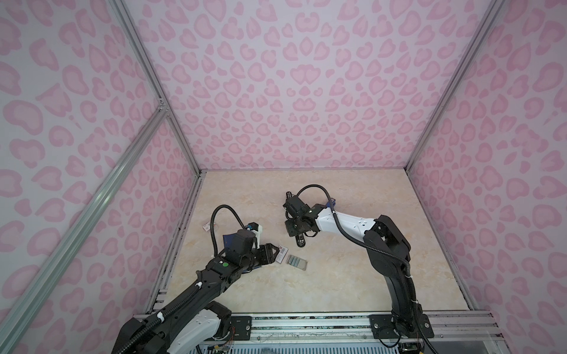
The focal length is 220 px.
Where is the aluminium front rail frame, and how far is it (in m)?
(300, 328), 0.758 m
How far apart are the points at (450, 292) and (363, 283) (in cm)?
32.1
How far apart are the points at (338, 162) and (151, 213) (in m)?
0.934
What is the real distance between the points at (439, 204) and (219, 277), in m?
1.016
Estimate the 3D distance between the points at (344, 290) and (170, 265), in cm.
70.7
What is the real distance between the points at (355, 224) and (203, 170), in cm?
95.7
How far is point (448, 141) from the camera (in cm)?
96.9
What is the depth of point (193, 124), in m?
1.035
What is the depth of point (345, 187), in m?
1.156
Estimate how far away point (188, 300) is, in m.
0.486
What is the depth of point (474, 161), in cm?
84.7
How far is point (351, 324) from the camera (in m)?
0.765
